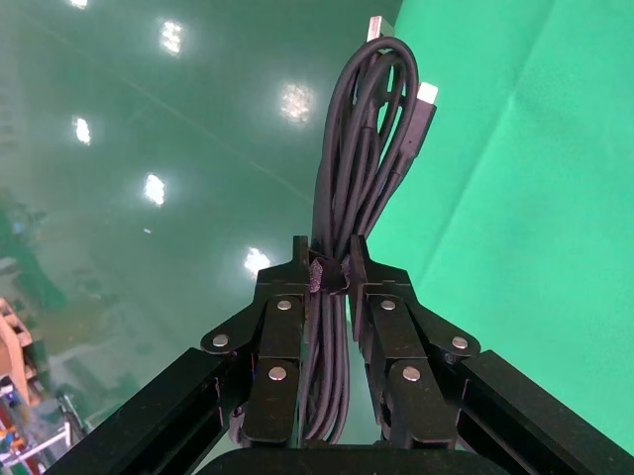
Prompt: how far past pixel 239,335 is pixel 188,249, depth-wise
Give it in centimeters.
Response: Roughly 55.5 centimetres

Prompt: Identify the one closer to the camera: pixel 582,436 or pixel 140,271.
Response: Pixel 582,436

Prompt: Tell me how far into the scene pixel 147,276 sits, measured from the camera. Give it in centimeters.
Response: Roughly 77.8 centimetres

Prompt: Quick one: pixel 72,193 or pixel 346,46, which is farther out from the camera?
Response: Pixel 72,193

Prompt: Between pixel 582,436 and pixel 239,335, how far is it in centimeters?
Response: Roughly 7.7 centimetres

